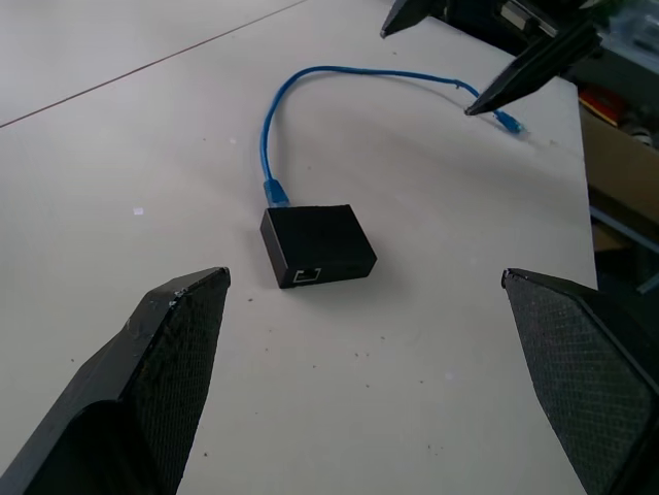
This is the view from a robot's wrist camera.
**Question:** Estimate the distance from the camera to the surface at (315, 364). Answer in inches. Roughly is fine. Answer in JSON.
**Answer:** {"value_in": 8}

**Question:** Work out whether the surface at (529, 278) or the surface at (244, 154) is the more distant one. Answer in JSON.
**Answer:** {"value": "surface at (244, 154)"}

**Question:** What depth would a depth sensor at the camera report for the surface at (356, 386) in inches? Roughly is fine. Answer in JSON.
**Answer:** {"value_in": 7}

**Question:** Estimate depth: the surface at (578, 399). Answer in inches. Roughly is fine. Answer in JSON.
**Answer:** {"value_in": 3}

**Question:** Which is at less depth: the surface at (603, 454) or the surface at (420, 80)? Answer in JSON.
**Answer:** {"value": "surface at (603, 454)"}

